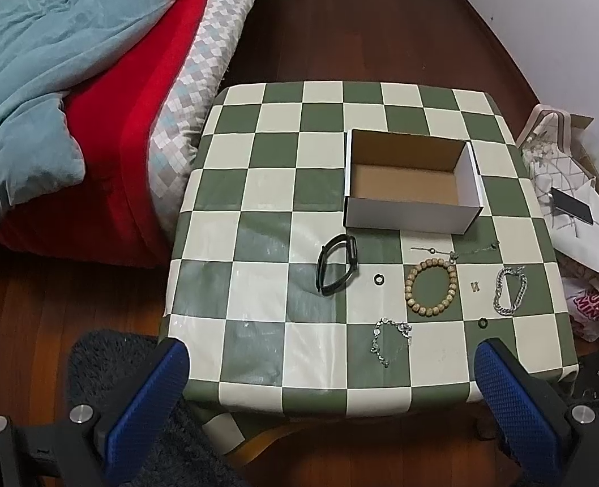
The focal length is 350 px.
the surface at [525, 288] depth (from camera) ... 42 cm
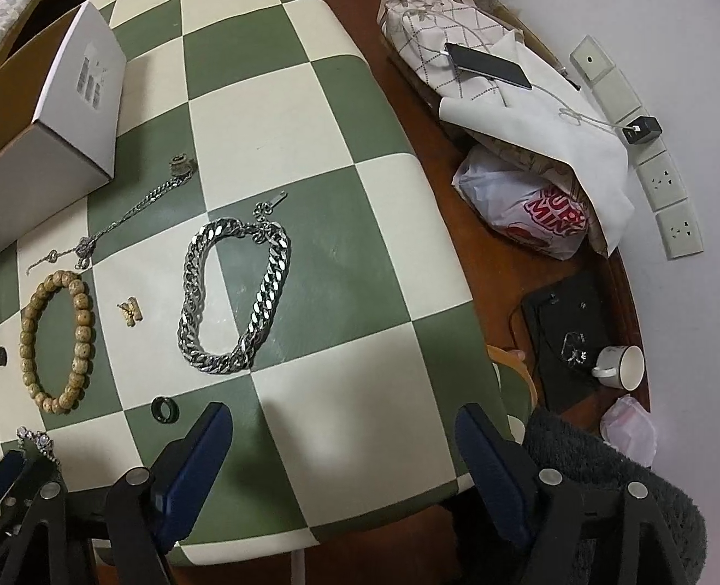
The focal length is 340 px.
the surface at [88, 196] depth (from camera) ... 15 cm
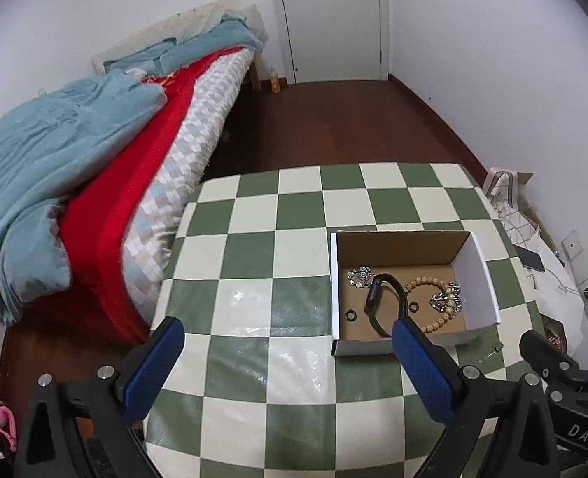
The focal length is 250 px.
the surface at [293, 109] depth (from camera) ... 162 cm
